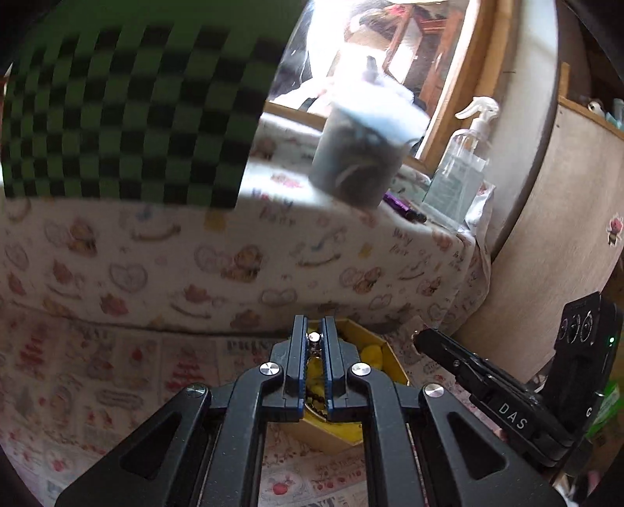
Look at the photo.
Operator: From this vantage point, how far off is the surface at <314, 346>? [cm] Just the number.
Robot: 10.8
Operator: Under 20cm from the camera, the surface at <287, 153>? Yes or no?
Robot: no
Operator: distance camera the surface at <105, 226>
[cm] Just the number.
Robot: 11.5
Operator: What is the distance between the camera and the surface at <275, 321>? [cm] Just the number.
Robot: 23.2
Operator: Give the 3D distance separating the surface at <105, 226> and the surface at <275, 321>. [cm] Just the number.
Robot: 17.6
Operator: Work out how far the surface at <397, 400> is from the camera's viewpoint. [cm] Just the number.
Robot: 6.2
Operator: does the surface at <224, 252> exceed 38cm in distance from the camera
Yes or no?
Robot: no
